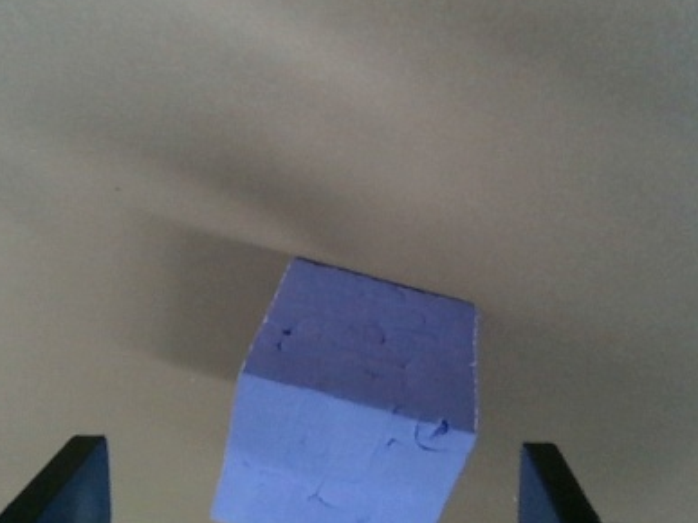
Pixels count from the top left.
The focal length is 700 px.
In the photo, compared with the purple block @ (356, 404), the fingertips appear lower.
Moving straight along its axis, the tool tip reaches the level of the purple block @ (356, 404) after 1.3 cm.
